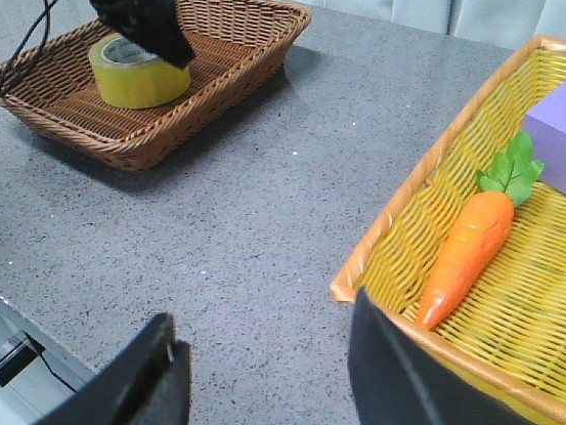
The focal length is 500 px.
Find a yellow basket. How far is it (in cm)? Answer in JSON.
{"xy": [515, 338], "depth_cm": 35.1}
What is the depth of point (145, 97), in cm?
57.0
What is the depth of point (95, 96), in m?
0.614
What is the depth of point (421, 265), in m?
0.377
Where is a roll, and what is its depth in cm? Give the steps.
Pixel: (134, 79)
Opposite edges: (88, 57), (174, 98)
Size in pixels = sqrt((174 - 88)^2 + (98 - 57)^2) = 95 px
True size ≈ 10.6 cm
Depth = focal length * true size / size in pixels = 500 * 10.6 / 95 = 55.8 cm
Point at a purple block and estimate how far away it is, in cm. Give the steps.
Pixel: (556, 123)
Opposite edges: (553, 91), (553, 185)
Size in pixels = 185 - 91 = 94 px
True size ≈ 8.1 cm
Depth = focal length * true size / size in pixels = 500 * 8.1 / 94 = 43.1 cm
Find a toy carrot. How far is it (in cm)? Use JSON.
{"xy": [480, 229], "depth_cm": 38.0}
